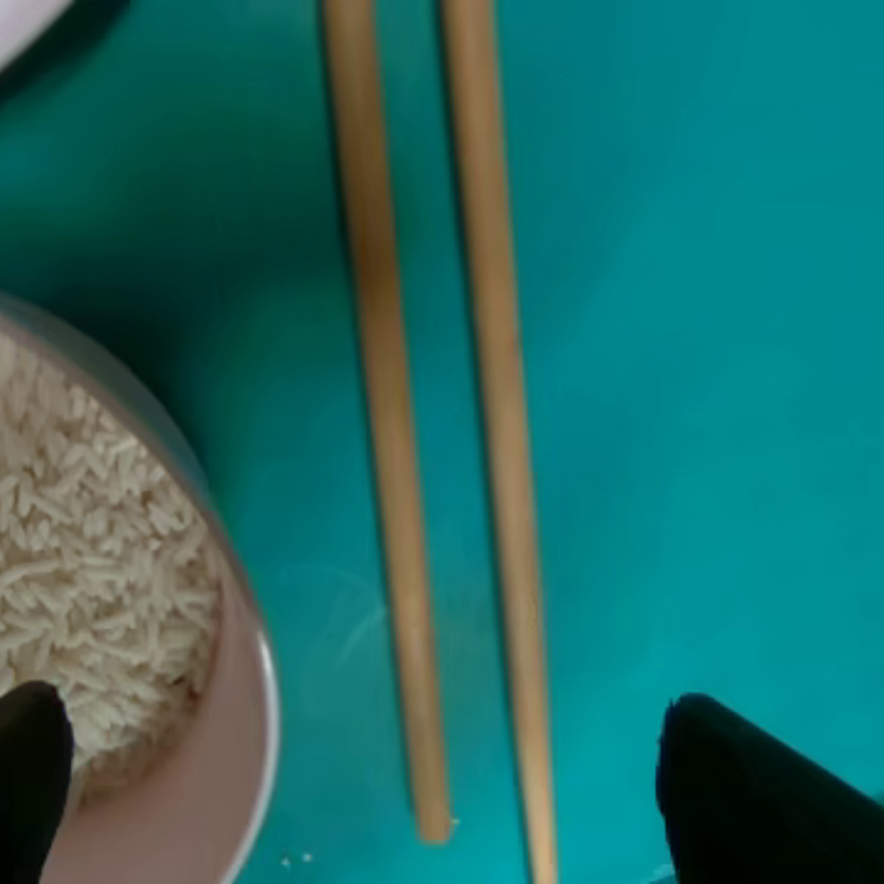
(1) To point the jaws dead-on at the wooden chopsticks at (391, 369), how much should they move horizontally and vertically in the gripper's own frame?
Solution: Right by 0.2 in; up by 1.0 in.
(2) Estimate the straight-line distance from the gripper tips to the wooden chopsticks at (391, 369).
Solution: 2.3 in.
